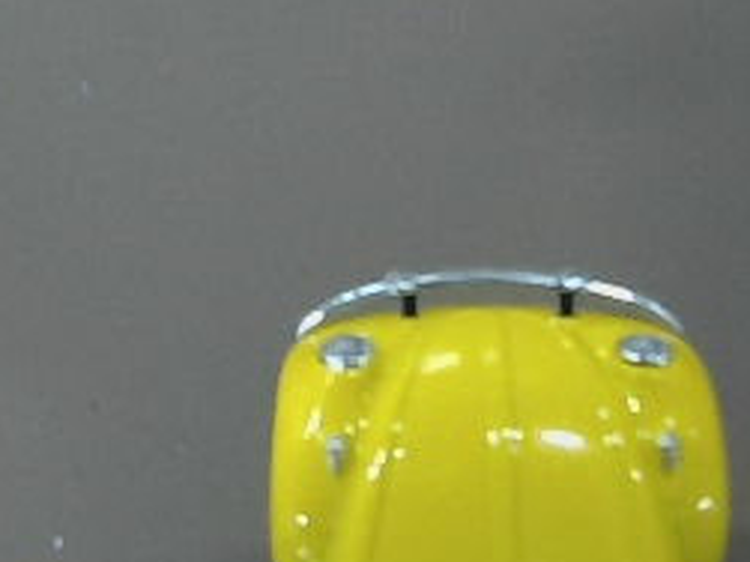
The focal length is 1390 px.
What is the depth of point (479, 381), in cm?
13.7
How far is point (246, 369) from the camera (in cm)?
22.3
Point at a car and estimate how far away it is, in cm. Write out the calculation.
Pixel: (500, 461)
Opposite edges: (273, 545), (724, 545)
Apparent size = 724 - 273 = 451 px
Real size: about 4.6 cm
Depth = focal length * real size / apparent size = 1390 * 4.6 / 451 = 14.2 cm
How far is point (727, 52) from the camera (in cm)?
22.8
